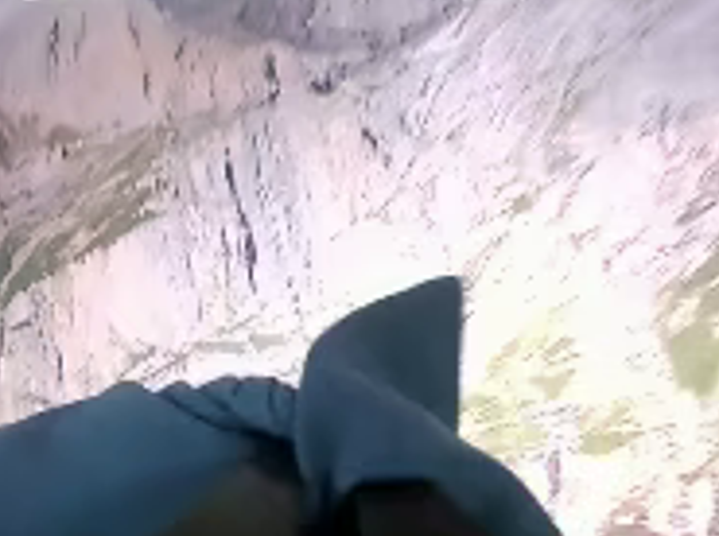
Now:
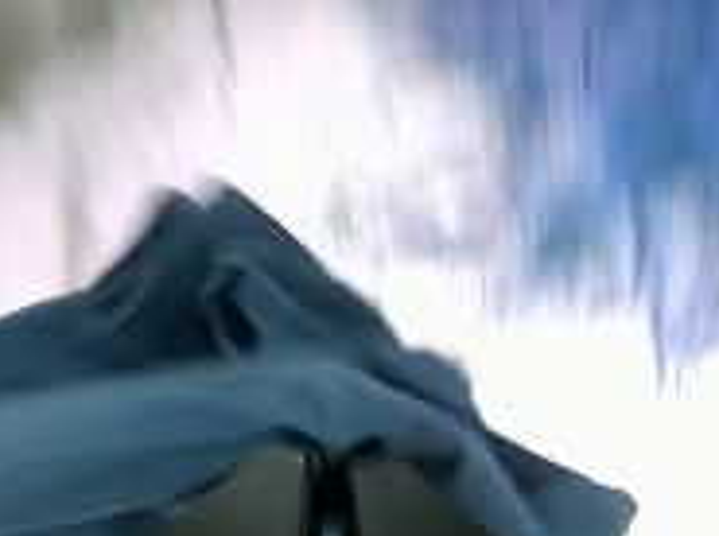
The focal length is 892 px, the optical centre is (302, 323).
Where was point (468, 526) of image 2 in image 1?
on the gripper
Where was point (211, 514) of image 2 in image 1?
on the gripper
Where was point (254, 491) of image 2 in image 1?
on the gripper
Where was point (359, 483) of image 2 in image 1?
on the gripper
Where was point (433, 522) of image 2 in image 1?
on the gripper
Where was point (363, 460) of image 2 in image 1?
on the gripper
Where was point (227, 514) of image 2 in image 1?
on the gripper
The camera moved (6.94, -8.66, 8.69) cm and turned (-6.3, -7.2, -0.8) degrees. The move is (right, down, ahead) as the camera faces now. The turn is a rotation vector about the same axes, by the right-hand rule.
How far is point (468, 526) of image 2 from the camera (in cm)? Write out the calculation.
In image 1: it moves with the camera, so can't triangulate
Estimated depth ≈ 11.8 cm
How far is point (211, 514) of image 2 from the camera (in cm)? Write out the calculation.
In image 1: it moves with the camera, so can't triangulate
Estimated depth ≈ 12.1 cm
